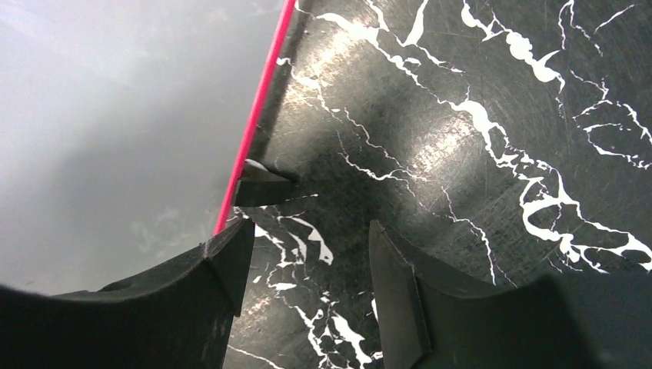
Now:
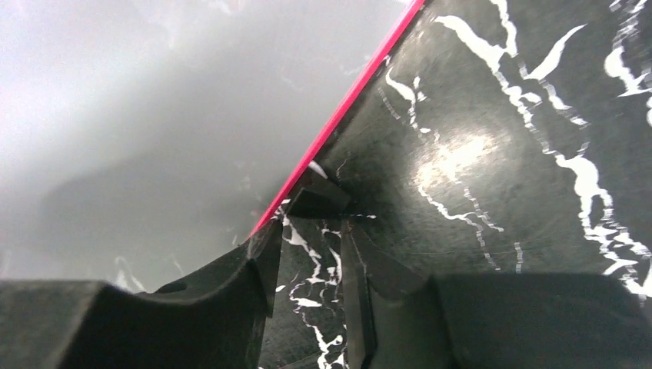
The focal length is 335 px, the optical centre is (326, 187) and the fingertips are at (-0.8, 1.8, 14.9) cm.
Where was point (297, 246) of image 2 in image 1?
[261, 237]
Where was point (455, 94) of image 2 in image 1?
[351, 73]
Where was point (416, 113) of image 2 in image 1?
[324, 98]
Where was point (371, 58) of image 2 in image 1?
[267, 62]
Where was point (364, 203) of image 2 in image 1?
[305, 185]
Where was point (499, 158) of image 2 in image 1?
[403, 117]
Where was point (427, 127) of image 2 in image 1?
[336, 108]
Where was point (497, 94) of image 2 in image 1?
[385, 64]
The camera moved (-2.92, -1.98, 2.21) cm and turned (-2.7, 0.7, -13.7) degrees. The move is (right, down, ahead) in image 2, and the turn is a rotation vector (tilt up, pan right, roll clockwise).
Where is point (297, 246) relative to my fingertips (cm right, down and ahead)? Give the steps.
Same point in image 1: (261, 237)
Lens distortion: small
With the camera's turn undone = (261, 237) rotated by (2.7, -0.7, 13.7) degrees = (249, 204)
Disparity in x = 249 - 297 = -48 px
Pixels from centre = 249 - 326 = -77 px
Depth = (focal length * move right - pixels from centre * move ahead) / disparity = (335 * (-2.92) - (-77) * 2.21) / (-48) = (-978.2 - (-170.17)) / (-48) = -808.03 / (-48) = 16.8 cm
Right of the camera = (x - centre x) * depth / focal length = (297 - 326) * 16.8 / 335 = -1.5 cm
Down from the camera = (y - centre y) * depth / focal length = (246 - 187) * 16.8 / 335 = 3.0 cm
Offset = (right, down, depth) - fingertips = (-1.5, 3.0, 16.8) - (-0.8, 1.8, 14.9) = (-0.7, 1.2, 1.9) cm
Between the fingers? no
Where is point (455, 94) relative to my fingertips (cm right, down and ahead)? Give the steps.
Same point in image 1: (351, 73)
Lens distortion: small
With the camera's turn undone = (351, 73) rotated by (2.7, -0.7, 13.7) degrees = (376, 64)
Disparity in x = 376 - 455 = -79 px
Pixels from centre = 376 - 326 = 50 px
Depth = (focal length * move right - pixels from centre * move ahead) / disparity = (335 * (-2.92) - 50 * 2.21) / (-79) = (-978.2 - 110.5) / (-79) = -1088.7 / (-79) = 13.8 cm
Right of the camera = (x - centre x) * depth / focal length = (455 - 326) * 13.8 / 335 = 5.3 cm
Down from the camera = (y - centre y) * depth / focal length = (94 - 187) * 13.8 / 335 = -3.8 cm
Offset = (right, down, depth) - fingertips = (5.3, -3.8, 13.8) - (-0.8, 1.8, 14.9) = (6.1, -5.6, -1.1) cm
Between the fingers? no
